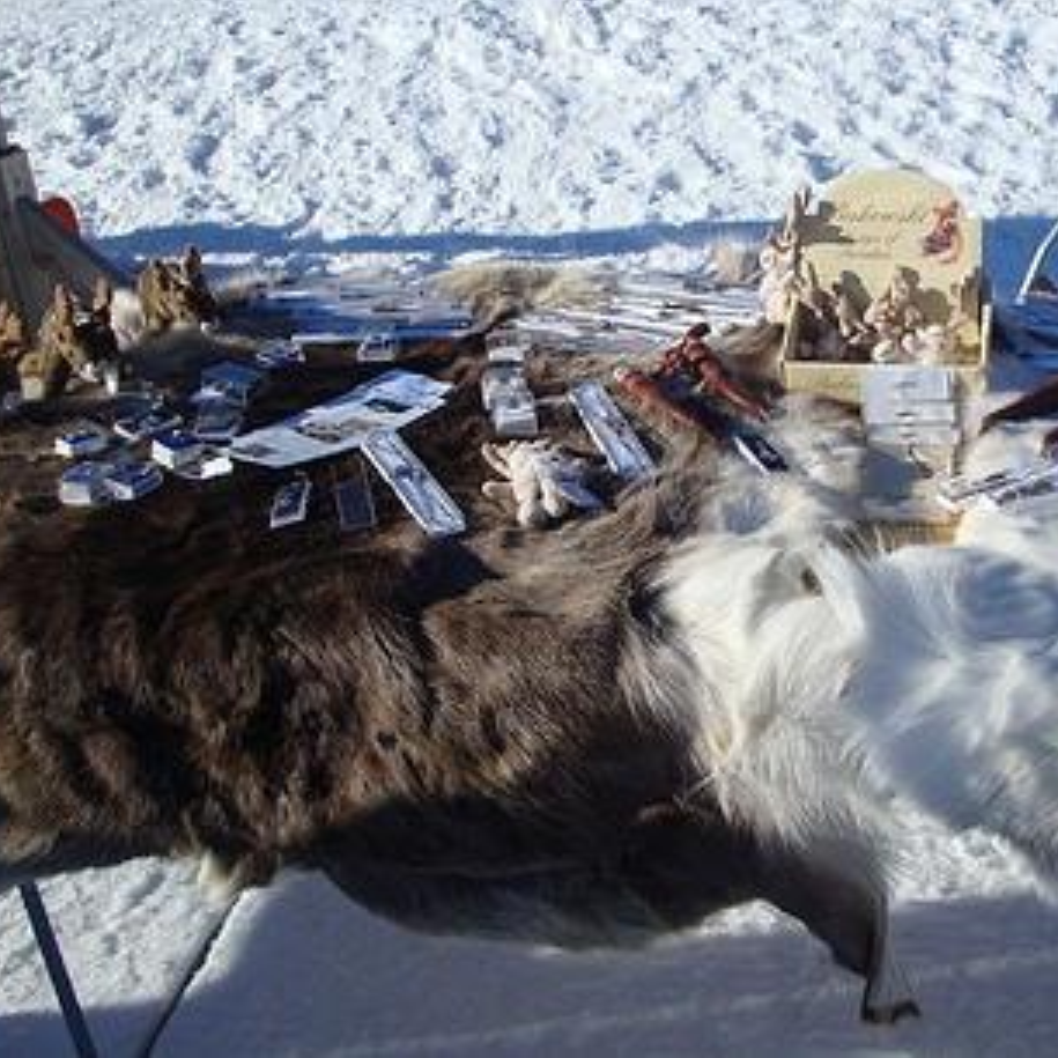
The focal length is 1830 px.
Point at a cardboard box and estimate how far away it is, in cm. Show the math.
Position in the image: (872, 261)
Endpoints: (858, 400), (910, 171)
Apparent span = sqrt((910 - 858)^2 + (400 - 171)^2) = 235 px
Physical span ≈ 26.0 cm
Distance from the camera = focal length * physical span / apparent span = 1830 * 26.0 / 235 = 202.5 cm
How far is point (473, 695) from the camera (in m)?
1.593
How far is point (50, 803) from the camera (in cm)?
161.8
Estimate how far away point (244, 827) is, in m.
1.627
